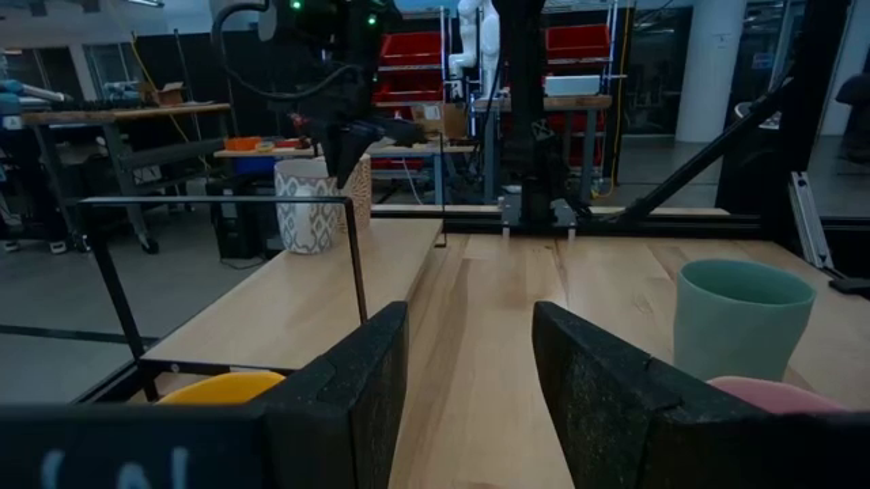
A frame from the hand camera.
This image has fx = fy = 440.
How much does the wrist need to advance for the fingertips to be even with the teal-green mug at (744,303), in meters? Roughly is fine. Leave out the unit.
0.17

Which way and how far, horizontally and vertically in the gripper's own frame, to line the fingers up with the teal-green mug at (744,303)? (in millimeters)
right: 200, then down: 83

